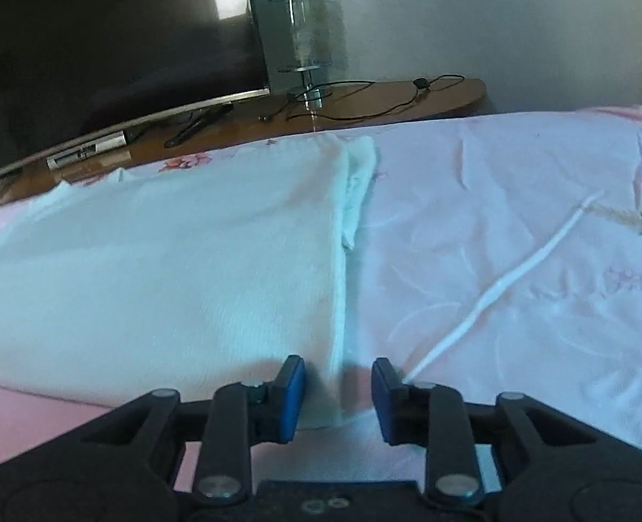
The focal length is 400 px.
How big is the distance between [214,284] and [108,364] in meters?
0.07

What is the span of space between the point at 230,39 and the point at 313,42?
7.78 inches

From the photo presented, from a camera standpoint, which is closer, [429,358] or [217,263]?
[429,358]

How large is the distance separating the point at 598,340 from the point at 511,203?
0.12 m

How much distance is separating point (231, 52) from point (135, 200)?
0.53 m

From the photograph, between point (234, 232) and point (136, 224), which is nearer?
point (234, 232)

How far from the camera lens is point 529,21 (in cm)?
77.2

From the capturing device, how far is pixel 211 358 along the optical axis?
151mm

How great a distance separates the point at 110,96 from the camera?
75.8cm

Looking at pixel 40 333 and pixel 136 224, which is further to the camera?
pixel 136 224

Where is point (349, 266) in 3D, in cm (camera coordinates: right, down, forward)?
(1.4, 0.3, 20.7)

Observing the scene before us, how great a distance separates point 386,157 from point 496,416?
0.832ft

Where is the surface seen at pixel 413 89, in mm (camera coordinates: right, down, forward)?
(195, -366, 810)

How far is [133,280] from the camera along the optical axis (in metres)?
0.22

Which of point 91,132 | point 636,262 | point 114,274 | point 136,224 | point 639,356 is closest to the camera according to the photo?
point 639,356

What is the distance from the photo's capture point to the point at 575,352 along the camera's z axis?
139mm

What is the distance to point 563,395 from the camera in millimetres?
126

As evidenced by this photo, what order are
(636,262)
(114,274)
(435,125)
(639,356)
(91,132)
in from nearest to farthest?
1. (639,356)
2. (636,262)
3. (114,274)
4. (435,125)
5. (91,132)

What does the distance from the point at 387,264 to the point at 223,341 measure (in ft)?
0.29

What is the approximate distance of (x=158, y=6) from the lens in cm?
64.6

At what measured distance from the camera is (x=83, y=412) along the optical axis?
148mm

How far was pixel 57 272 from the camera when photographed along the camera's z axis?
9.49 inches

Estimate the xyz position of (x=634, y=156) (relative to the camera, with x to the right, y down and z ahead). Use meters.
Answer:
(0.263, -0.091, 0.263)
